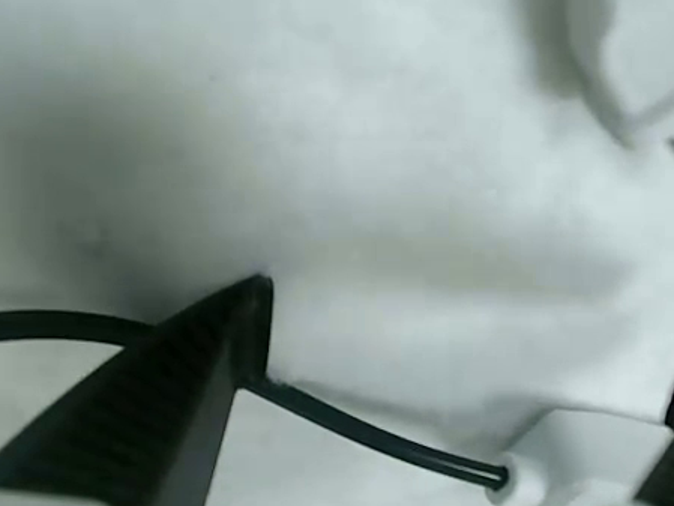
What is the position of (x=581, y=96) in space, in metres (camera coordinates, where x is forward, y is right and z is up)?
(0.093, 0.032, 0.021)

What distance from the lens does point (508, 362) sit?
0.135 metres

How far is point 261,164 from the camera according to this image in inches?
3.75

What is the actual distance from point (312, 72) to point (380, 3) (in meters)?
0.012

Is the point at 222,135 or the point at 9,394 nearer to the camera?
the point at 222,135

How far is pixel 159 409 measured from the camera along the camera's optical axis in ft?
0.301

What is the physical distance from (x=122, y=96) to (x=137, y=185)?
0.049 ft

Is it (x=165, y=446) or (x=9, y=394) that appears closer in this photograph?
(x=165, y=446)

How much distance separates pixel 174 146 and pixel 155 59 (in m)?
0.014

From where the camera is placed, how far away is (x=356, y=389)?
137 mm

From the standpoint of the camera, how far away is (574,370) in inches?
5.42

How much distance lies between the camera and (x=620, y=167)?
103 millimetres

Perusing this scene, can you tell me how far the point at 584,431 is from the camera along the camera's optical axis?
0.470ft

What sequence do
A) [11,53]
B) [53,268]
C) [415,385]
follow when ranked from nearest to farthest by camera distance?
[11,53] → [53,268] → [415,385]

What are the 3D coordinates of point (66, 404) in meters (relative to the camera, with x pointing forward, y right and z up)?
(0.090, -0.036, -0.020)

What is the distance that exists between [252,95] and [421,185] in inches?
1.15

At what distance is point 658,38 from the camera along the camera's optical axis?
7.7 centimetres

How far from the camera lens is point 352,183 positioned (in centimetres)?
10.0

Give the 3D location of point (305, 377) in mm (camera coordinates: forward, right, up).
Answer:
(133, -6, -24)

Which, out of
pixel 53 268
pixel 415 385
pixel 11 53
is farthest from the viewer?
pixel 415 385

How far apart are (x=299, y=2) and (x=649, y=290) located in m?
0.082

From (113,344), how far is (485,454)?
8.7cm
